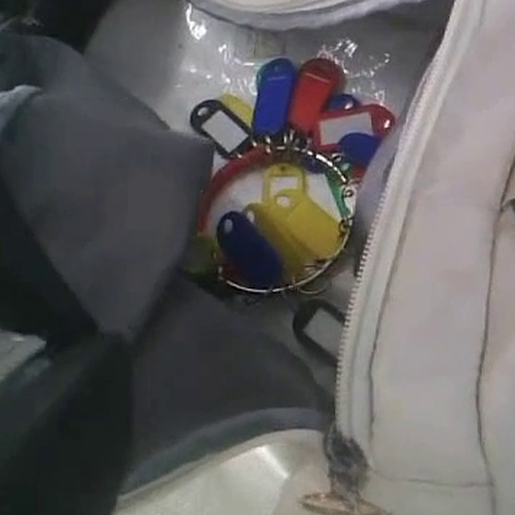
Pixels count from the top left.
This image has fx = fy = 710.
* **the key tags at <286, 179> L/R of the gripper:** left
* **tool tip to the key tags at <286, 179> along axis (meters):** 0.26
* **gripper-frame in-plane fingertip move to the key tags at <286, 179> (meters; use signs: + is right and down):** -0.02, 0.05
